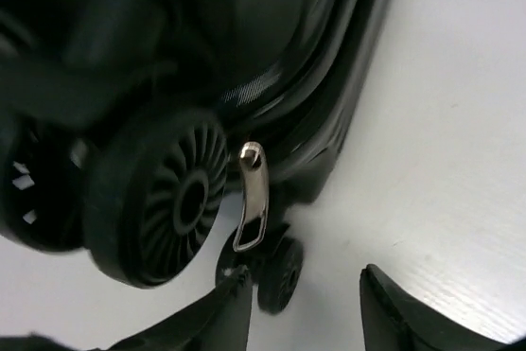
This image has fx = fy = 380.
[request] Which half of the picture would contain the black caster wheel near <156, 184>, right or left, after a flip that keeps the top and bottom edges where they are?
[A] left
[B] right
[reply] B
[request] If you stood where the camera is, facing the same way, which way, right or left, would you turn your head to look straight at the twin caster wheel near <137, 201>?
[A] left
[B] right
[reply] A
